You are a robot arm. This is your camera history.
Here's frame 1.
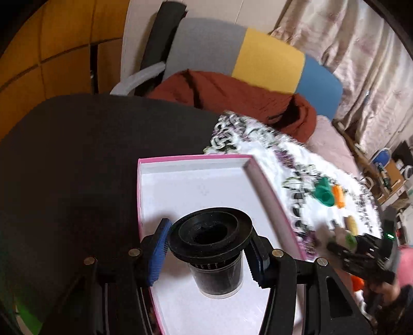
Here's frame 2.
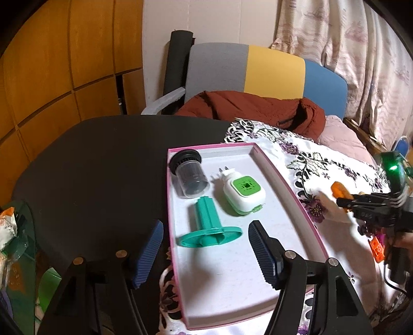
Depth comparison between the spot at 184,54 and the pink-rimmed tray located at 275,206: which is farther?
The spot at 184,54.

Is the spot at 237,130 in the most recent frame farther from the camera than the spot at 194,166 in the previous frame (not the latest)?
Yes.

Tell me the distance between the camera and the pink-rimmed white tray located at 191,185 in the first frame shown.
22.9 centimetres.

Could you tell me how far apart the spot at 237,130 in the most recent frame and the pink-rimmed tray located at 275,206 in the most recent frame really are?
26.5 centimetres.

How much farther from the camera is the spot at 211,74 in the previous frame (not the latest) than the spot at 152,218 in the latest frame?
38.5 centimetres.

